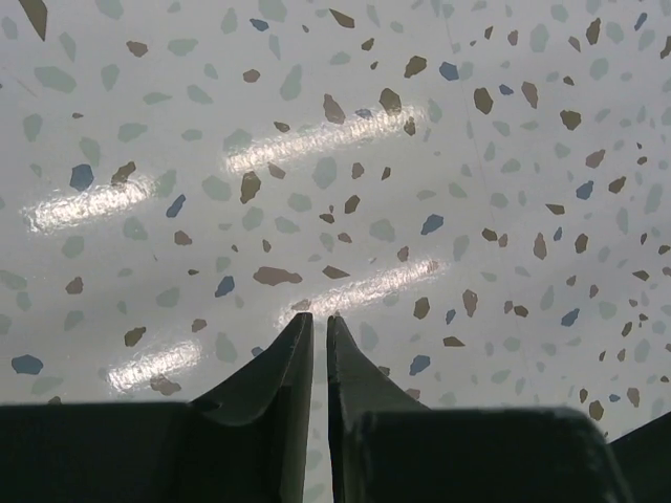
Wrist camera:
**How much farther away does the spot at pixel [585, 183] sit than the spot at pixel [364, 376]?**
Close to 9.0 inches.

**How far is the spot at pixel [620, 406] from me, looking through this camera?**
Its depth is about 13.8 inches.

**How far does the camera sit from the spot at pixel [584, 111]?**
Maybe 12.4 inches.

**Depth estimate for the spot at pixel [323, 291], please.**
The spot at pixel [323, 291] sits about 10.8 inches away.

**Tell me how far into the scene the spot at pixel [106, 202] sits, measured from the camera.**
Depth: 9.4 inches.

**What is the depth value of the spot at pixel [531, 206]?**
12.2 inches, roughly.

